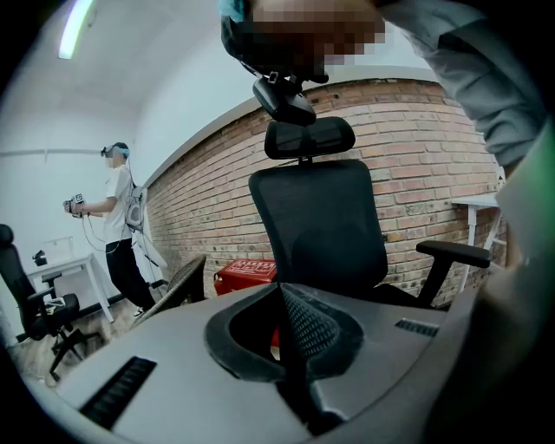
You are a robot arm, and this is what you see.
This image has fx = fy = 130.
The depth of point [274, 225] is 0.45 metres.
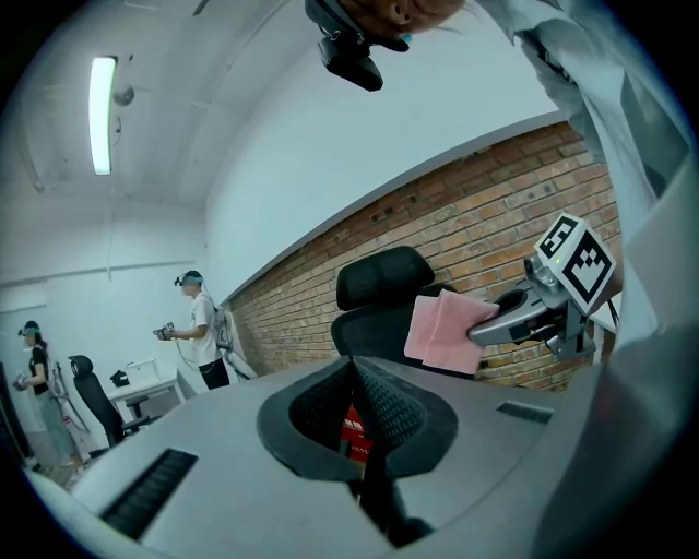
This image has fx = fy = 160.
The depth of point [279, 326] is 1.28 metres.
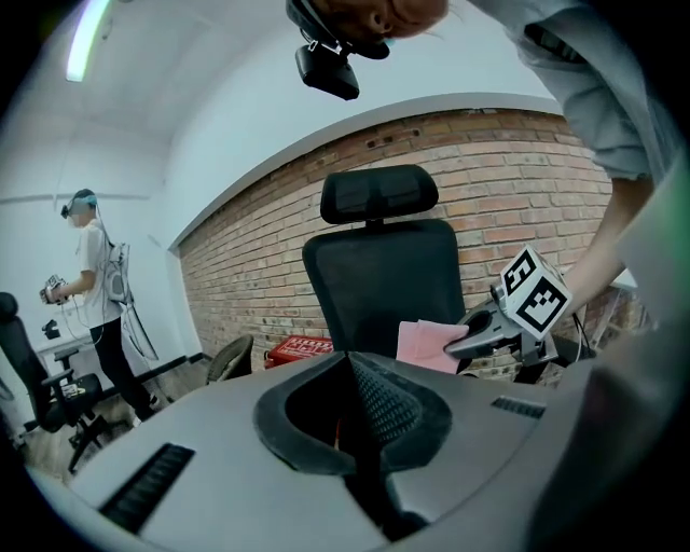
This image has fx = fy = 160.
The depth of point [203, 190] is 0.84 metres.
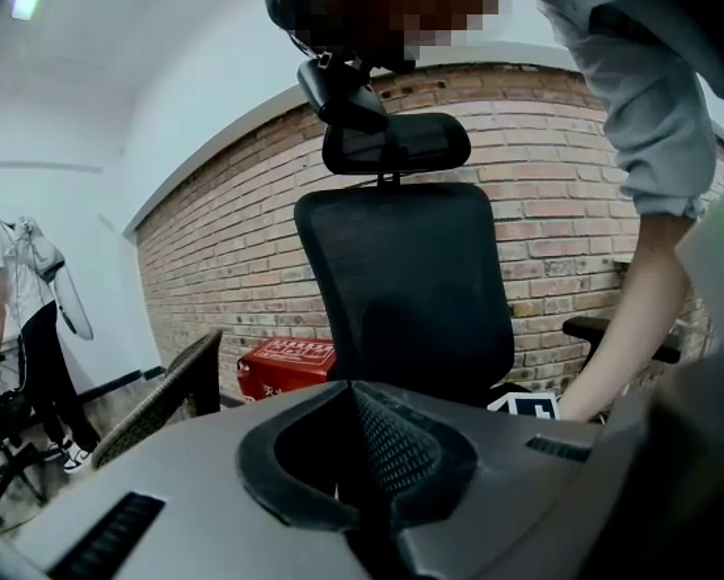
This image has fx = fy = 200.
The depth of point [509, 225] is 0.49 metres.
